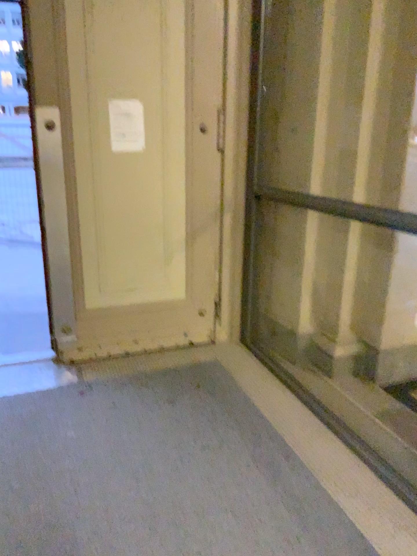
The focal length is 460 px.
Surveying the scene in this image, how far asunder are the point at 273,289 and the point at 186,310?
2.07 ft

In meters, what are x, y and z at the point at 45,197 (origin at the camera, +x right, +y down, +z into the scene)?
(-0.96, -0.44, 2.73)

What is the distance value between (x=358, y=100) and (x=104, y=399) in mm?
2294

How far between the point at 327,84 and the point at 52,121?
1.60 metres

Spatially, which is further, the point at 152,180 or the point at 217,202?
the point at 217,202

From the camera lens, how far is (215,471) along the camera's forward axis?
2.13m

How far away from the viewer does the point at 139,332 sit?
316cm

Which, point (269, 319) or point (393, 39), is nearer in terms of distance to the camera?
point (393, 39)

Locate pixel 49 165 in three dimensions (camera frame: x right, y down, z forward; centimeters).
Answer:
(-92, -63, 270)

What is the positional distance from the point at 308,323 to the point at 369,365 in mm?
459

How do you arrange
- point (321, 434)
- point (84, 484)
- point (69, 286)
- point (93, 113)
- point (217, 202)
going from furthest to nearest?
1. point (217, 202)
2. point (69, 286)
3. point (93, 113)
4. point (321, 434)
5. point (84, 484)

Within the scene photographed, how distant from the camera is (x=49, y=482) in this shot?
2.06m

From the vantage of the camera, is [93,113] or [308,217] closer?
[93,113]

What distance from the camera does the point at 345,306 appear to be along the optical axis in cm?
291

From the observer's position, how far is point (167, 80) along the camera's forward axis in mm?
2828

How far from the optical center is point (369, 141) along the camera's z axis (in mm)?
2674

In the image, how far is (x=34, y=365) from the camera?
3.14m

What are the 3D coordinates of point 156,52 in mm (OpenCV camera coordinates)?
(-307, -1317, 2762)

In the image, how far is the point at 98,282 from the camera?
2992 millimetres

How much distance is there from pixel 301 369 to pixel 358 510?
4.06 feet

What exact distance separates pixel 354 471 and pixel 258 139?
2053 mm

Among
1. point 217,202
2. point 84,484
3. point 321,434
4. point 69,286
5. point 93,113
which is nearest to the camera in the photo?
point 84,484

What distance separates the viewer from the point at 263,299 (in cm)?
329
